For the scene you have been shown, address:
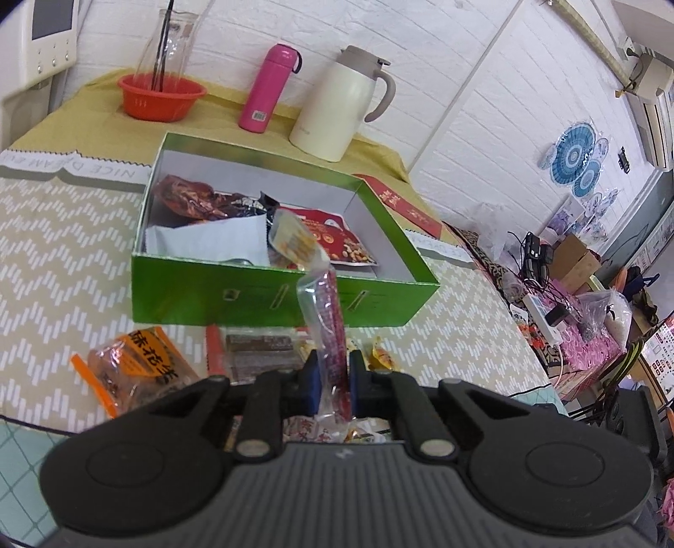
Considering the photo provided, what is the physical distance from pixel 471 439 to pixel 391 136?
829 millimetres

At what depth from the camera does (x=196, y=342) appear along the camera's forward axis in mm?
214

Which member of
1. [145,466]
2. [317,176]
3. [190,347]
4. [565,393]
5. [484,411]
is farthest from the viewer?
[565,393]

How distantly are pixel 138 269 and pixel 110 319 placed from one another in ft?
0.204

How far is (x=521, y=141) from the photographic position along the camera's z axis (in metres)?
0.882

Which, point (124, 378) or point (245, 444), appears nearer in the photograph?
point (245, 444)

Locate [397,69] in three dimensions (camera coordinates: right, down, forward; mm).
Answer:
(123, -517, 637)

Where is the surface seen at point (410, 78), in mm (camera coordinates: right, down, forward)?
(157, -508, 661)

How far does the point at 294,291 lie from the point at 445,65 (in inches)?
29.96

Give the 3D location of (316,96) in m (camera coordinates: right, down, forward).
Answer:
(-0.065, -0.385, 0.574)

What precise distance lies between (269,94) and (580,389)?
1.878m

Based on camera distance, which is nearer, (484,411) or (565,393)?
(484,411)

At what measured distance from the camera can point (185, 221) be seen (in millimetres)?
259

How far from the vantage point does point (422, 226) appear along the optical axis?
0.611 m

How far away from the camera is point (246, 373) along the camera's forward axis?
211mm

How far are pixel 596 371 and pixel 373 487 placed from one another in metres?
1.659

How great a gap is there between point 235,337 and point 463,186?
0.948 metres

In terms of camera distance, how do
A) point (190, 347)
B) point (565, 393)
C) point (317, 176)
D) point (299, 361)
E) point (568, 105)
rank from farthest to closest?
point (565, 393) → point (568, 105) → point (317, 176) → point (299, 361) → point (190, 347)

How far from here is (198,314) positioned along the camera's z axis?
0.214 m

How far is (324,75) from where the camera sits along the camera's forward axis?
0.557 metres

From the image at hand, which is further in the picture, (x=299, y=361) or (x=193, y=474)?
(x=299, y=361)

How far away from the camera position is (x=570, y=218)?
4.190ft

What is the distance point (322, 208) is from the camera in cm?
44.0
